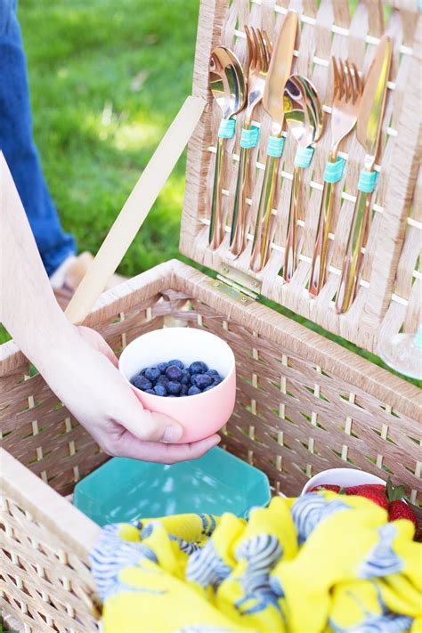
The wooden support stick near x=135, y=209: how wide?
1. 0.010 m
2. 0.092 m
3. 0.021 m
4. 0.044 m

3. 0.021 m

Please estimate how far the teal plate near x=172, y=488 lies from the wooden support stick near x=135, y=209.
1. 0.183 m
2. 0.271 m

2. 0.271 m

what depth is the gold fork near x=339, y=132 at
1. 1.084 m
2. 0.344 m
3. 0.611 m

1. 1.084 m

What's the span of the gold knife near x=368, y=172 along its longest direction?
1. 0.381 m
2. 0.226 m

2. 0.226 m

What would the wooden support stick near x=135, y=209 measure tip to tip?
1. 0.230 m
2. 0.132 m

1. 0.230 m

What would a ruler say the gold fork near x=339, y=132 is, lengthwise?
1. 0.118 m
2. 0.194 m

2. 0.194 m

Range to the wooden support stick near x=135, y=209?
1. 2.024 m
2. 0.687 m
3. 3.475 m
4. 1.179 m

4. 1.179 m

